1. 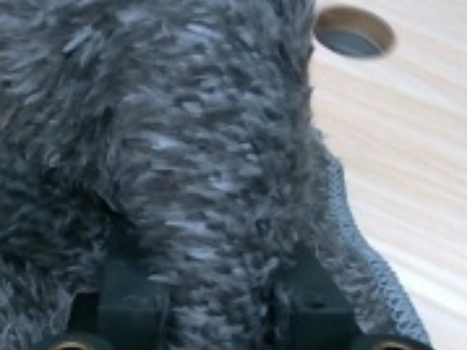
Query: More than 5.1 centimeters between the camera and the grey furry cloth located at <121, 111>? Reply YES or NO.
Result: YES.
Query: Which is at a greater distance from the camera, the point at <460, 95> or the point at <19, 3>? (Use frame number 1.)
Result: The point at <460, 95>, by depth.
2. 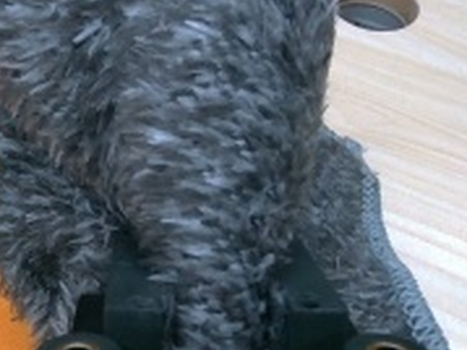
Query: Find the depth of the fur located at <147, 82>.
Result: It's about 8.1 centimeters away.
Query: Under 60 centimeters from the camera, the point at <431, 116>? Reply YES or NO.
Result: YES.
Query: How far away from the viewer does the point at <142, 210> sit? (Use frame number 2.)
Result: 8.1 centimeters.
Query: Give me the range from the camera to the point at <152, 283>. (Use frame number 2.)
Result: Somewhere near 7.9 centimeters.
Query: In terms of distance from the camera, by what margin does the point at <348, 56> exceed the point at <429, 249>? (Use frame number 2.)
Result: 7.2 centimeters, approximately.
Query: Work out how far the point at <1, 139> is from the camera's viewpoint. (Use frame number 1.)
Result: 8.9 centimeters, roughly.
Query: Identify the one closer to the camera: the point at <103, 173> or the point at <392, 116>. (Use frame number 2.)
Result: Looks like the point at <103, 173>.
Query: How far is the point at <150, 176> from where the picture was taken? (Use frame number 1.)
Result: The depth is 8.1 centimeters.
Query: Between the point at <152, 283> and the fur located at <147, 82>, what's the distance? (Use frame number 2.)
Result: Straight line: 2.8 centimeters.
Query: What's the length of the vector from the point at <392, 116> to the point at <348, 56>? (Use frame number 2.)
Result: Roughly 4.6 centimeters.
